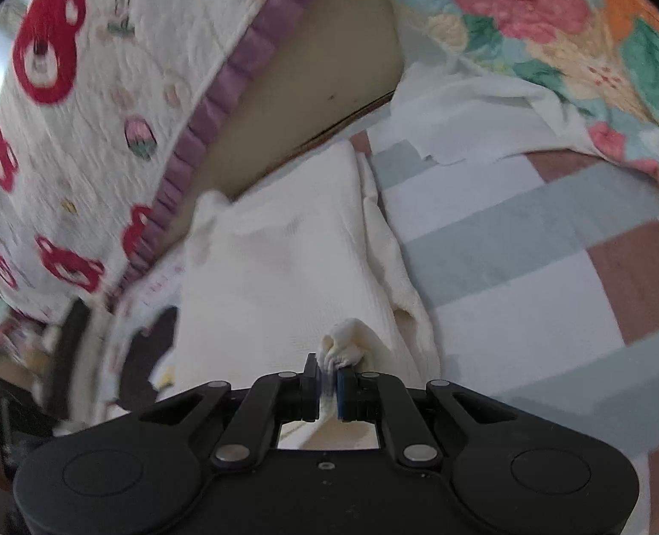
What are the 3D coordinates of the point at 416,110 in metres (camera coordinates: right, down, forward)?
(0.096, -0.176, 0.319)

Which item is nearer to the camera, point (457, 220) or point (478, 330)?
point (478, 330)

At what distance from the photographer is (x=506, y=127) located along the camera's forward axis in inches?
9.52

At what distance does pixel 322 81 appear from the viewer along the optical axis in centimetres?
37.5

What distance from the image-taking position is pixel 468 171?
0.823 ft

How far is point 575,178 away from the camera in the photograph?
18.3 centimetres

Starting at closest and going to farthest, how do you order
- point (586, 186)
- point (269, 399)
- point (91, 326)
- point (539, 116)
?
point (269, 399)
point (586, 186)
point (539, 116)
point (91, 326)

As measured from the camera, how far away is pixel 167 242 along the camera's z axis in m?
0.616

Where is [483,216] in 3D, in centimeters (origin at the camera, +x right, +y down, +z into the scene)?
(11.7, -4.0, 22.2)

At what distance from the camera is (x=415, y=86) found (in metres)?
0.329

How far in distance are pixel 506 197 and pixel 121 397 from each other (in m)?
0.648

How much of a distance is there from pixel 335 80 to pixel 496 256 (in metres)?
0.314

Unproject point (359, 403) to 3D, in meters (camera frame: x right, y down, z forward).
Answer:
(0.009, 0.040, 0.088)

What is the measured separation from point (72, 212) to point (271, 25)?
571 mm

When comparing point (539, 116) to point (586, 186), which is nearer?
point (586, 186)

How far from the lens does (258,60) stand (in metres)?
0.321

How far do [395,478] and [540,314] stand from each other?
16.4 cm

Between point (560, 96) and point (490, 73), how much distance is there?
8.6cm

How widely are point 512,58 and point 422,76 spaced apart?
0.114 metres

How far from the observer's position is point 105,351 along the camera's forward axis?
654 mm

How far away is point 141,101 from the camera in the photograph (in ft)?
1.198

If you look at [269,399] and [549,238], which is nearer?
[269,399]

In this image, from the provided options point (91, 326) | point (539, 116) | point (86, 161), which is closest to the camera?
point (539, 116)
